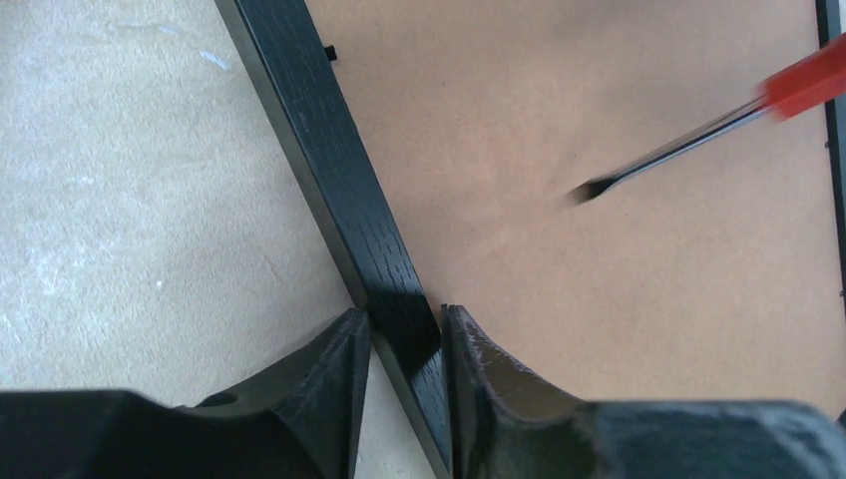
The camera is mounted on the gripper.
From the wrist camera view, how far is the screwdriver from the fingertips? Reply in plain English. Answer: It measures 0.123 m.
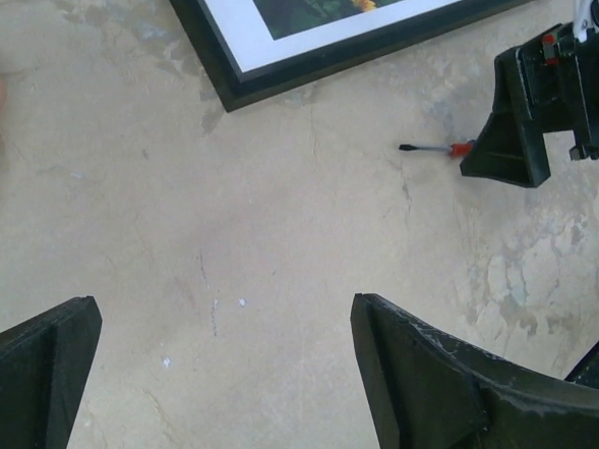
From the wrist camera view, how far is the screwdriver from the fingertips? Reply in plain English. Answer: It measures 0.353 m.
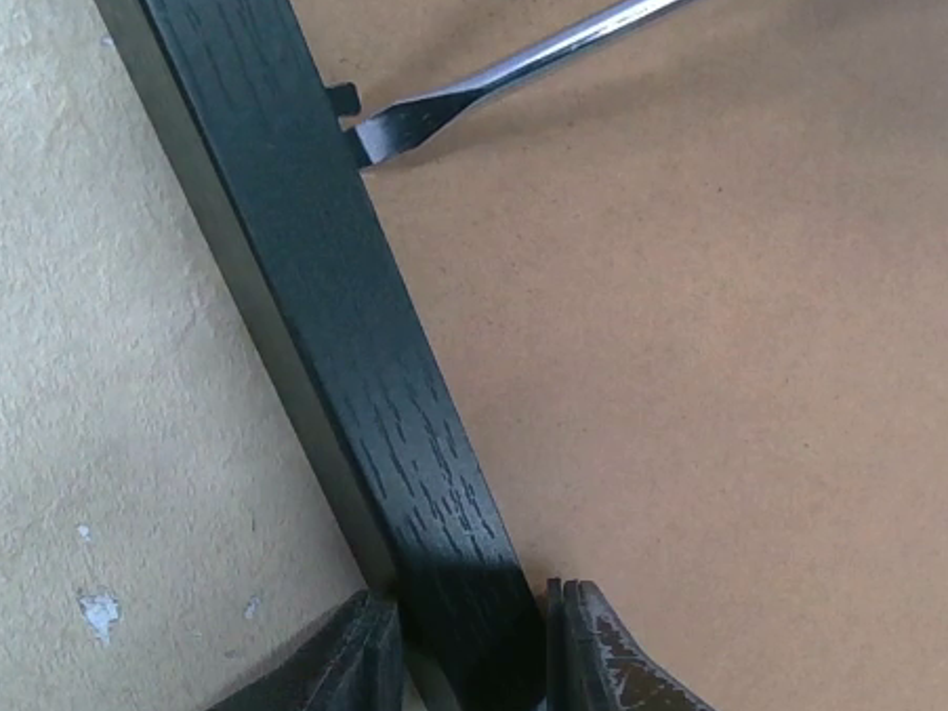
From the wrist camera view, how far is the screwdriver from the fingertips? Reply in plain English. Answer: It measures 0.098 m.
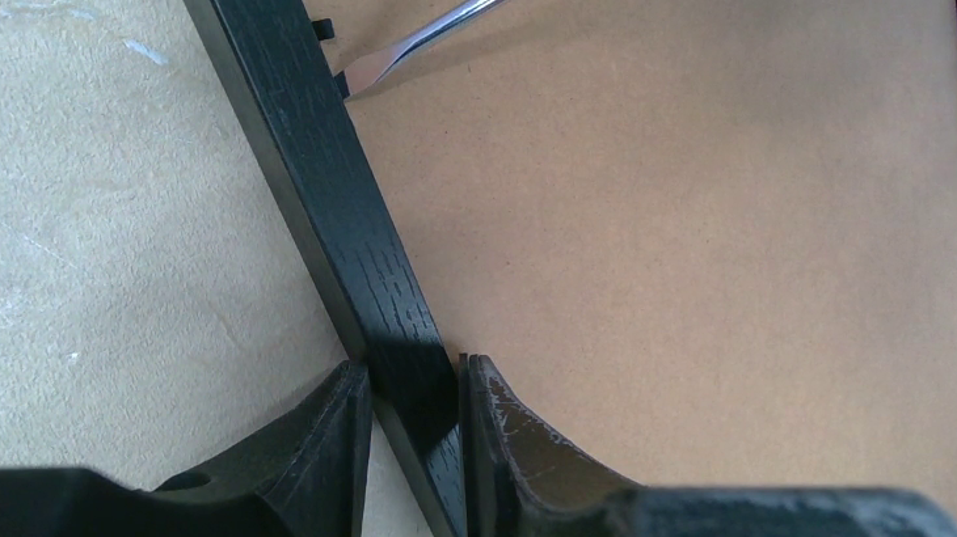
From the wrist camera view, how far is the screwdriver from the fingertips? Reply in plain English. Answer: It measures 0.077 m.
